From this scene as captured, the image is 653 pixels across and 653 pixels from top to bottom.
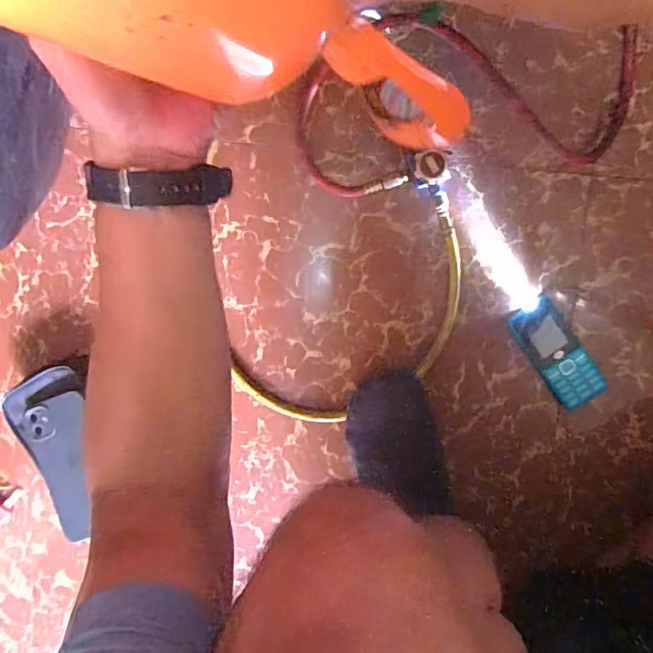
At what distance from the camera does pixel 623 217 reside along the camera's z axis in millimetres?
548

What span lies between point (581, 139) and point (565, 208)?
0.242 ft

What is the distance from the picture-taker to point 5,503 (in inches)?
26.75

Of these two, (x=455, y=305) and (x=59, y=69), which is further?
(x=455, y=305)

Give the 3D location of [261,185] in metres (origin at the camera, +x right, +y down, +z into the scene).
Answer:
(-0.069, -0.155, 0.583)

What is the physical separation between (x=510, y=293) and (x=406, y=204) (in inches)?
6.08

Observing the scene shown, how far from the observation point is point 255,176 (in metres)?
0.582

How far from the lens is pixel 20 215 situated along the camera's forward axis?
514 millimetres

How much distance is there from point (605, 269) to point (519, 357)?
136 millimetres

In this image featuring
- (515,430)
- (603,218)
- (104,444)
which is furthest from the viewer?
(515,430)

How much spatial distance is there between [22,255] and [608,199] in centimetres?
64.9

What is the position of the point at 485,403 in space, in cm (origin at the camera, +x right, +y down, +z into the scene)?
(18.6, 8.9, 60.9)

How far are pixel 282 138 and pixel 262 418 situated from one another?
0.314 metres

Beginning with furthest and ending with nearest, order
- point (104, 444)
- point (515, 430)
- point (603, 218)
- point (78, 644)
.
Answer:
point (515, 430), point (603, 218), point (104, 444), point (78, 644)

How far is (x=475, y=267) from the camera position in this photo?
1.896 ft

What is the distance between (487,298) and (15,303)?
0.531 metres

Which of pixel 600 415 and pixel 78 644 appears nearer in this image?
pixel 78 644

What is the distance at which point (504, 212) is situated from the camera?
0.566 m

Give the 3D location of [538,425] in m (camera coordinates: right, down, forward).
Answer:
(0.248, 0.115, 0.609)

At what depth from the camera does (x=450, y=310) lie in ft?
1.914

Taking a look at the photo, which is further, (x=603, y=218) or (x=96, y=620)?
(x=603, y=218)

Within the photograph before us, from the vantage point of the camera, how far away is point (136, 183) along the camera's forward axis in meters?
0.320

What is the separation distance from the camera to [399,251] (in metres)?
0.583
